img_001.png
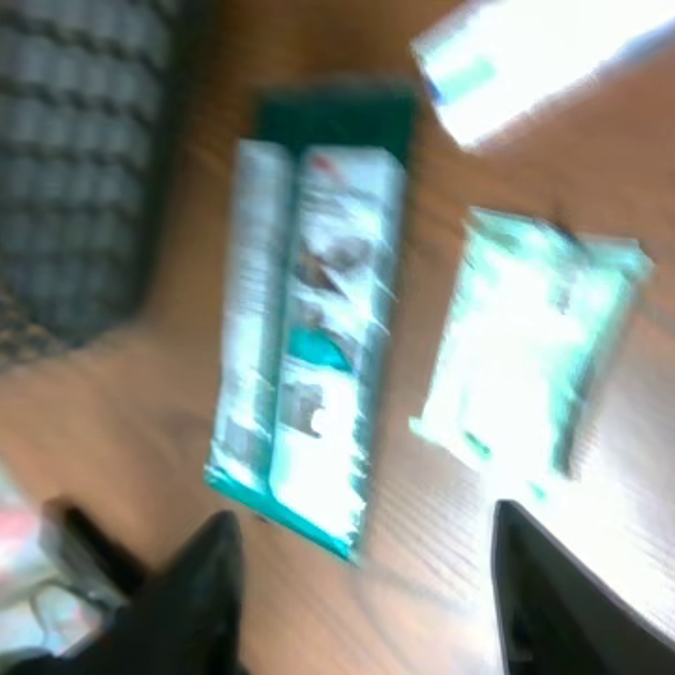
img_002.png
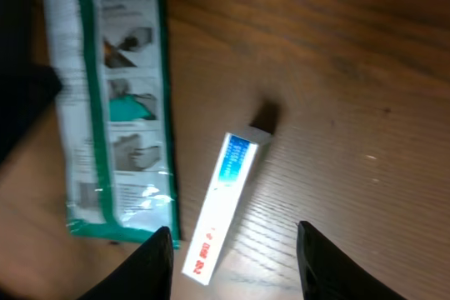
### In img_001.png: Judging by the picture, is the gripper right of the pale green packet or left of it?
left

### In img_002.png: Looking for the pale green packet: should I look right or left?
left

